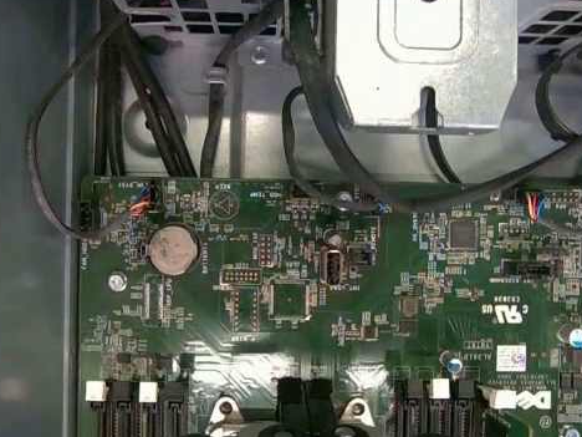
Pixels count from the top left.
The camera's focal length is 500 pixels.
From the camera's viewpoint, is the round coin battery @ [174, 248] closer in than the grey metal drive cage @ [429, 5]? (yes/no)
no
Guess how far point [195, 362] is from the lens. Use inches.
Close to 8.2 in.
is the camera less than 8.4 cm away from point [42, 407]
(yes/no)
no
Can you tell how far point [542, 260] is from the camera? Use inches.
Looks like 8.5 in.
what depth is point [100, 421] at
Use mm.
About 201 mm.
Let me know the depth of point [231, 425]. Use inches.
About 8.0 in from the camera.
